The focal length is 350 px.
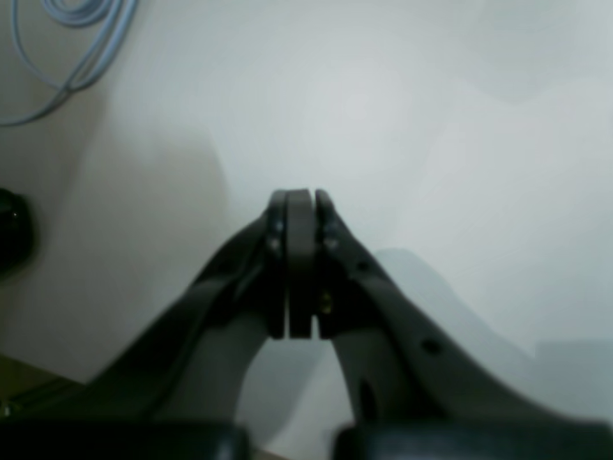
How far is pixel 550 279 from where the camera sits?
0.141 meters

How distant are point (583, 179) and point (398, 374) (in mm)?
125

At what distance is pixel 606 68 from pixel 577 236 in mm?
64

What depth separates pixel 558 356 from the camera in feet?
0.461

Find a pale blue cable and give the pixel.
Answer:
(105, 53)

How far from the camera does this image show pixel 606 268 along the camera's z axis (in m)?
0.133

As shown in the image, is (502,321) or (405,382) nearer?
(405,382)

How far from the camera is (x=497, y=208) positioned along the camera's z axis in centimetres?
14.9

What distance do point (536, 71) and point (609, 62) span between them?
23 millimetres

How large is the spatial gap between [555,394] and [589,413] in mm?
12

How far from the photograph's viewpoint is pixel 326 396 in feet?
0.611

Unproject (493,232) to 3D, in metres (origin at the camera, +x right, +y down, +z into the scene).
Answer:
(0.079, 0.001, 0.150)

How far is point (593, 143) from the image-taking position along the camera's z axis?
13.4 cm

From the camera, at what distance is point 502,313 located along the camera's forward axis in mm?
149

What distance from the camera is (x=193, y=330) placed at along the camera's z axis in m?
0.064

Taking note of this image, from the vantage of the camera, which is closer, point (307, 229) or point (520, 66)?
point (307, 229)

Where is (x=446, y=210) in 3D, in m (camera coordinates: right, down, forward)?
(0.063, -0.009, 0.158)
